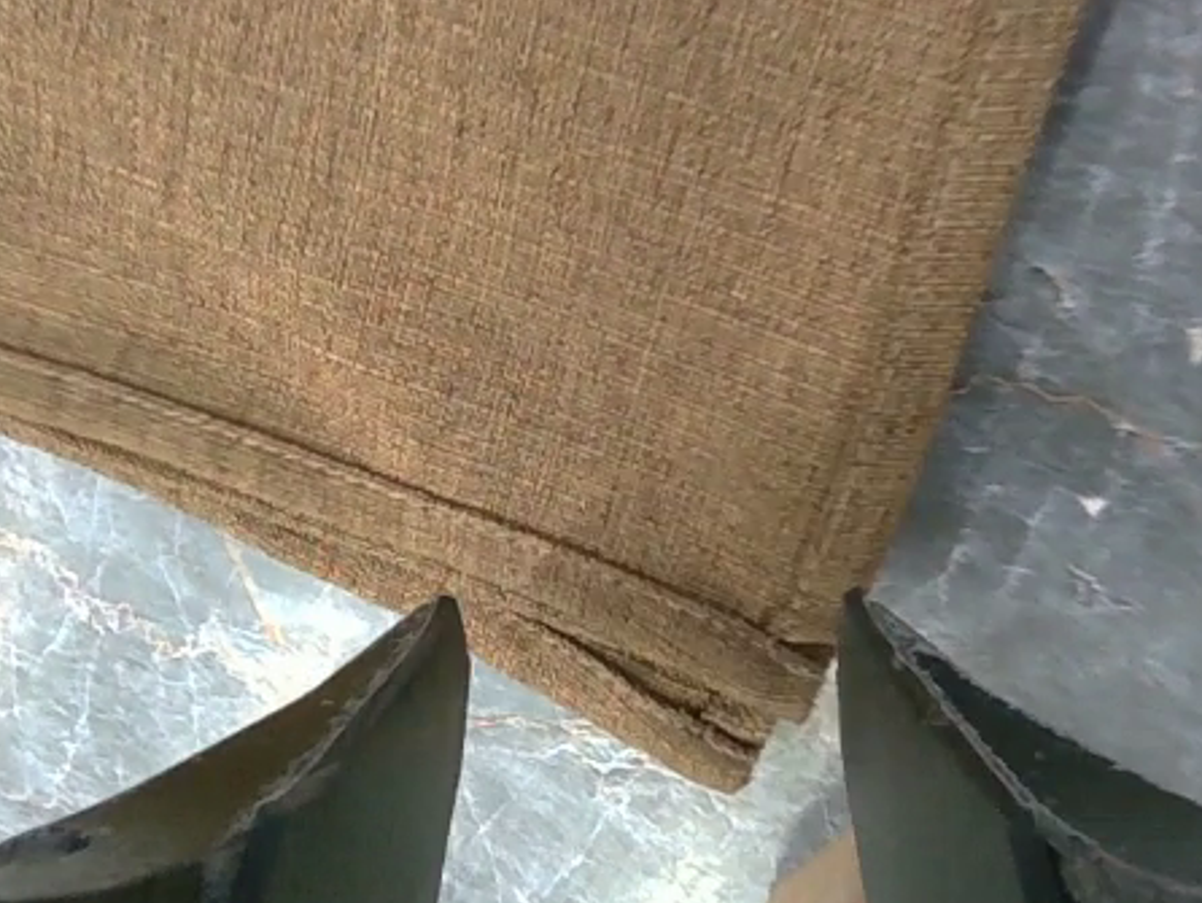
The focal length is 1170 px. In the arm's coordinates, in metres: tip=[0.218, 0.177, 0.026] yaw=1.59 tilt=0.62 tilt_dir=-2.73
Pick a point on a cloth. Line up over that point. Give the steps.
Cloth: pixel (402, 181)
Going straight down, the gripper lands at: (682, 578)
Gap right in the image ≈ -0.040 m
Gap up in the image ≈ 0.054 m
Image right, in the arm's axes = (cos(yaw), sin(yaw)) = (cos(1.59), sin(1.59)) = (-0.019, 1.000)
Image up, in the arm's axes = (-sin(yaw), cos(yaw)) = (-1.000, -0.019)
Move = gap right × image right + gap up × image up = -0.040 × (-0.019, 1.000) + 0.054 × (-1.000, -0.019) = (-0.053, -0.041) m
Goal = tip + move = (0.218, 0.177) + (-0.053, -0.041) = (0.165, 0.136) m
Length of the move = √((-0.053)² + (-0.041)²) = 0.067 m
Lined up before the move (within 0.02 m)? 0.067 ≥ 0.02, so no
